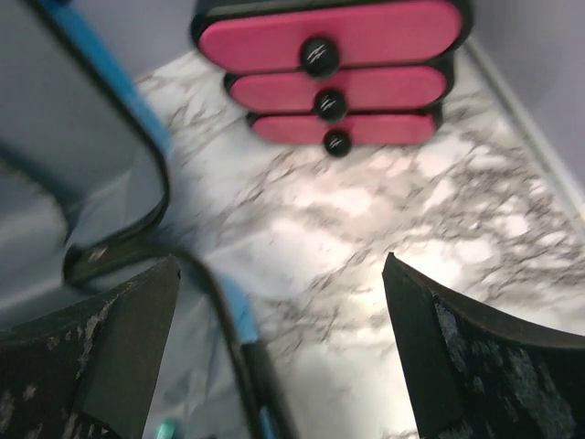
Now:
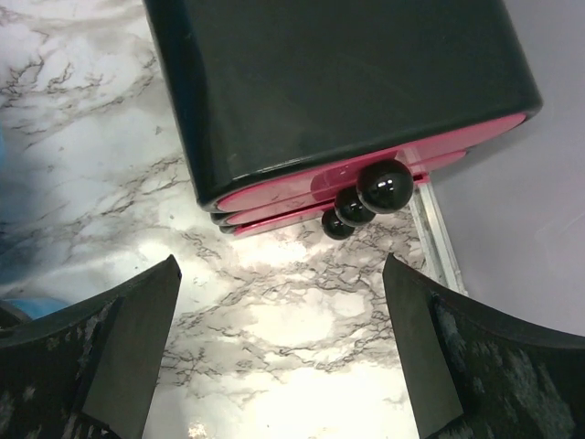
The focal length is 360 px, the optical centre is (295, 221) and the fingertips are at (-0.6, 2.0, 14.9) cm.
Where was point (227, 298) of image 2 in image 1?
[352, 258]
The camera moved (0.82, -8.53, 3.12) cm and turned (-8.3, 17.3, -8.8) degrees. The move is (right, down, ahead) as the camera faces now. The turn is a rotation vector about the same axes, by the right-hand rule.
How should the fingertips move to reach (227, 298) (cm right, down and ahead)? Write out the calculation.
Same point in image 1: (352, 258)
Lens distortion: small
Without the rotation = (352, 258) rotated by (8.3, -17.3, 8.8) degrees = (240, 205)
Shift in y = 205 - 298 = -93 px
Pixels from centre = 205 - 221 = -16 px
Depth = (focal length * move down - pixels from centre * move ahead) / shift = (360 * (-8.53) - (-16) * 3.12) / (-93) = (-3070.8 - (-49.92)) / (-93) = -3020.88 / (-93) = 32.5 cm
Right of the camera = (x - centre x) * depth / focal length = (227 - 295) * 32.5 / 360 = -6.1 cm
Down from the camera = (y - centre y) * depth / focal length = (298 - 221) * 32.5 / 360 = 7.0 cm
Offset = (right, down, depth) - fingertips = (-6.1, 7.0, 32.5) - (-0.6, 2.0, 14.9) = (-5.5, 5.0, 17.6) cm
Between the fingers? no
